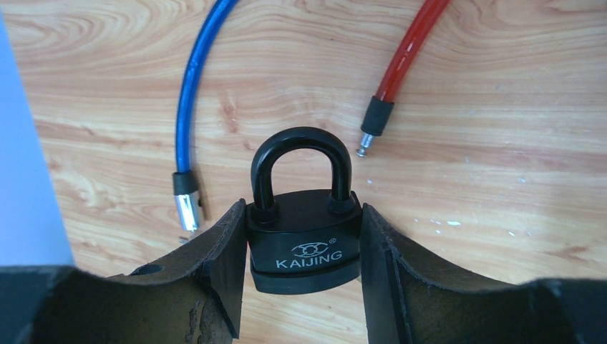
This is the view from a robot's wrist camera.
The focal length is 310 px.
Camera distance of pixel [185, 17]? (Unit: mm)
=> 271 mm
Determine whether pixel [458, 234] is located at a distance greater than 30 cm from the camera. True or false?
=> false
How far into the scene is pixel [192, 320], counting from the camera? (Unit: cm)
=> 6.8 cm
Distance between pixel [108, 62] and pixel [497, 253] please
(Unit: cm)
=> 40.6 cm
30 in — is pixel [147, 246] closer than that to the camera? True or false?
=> true
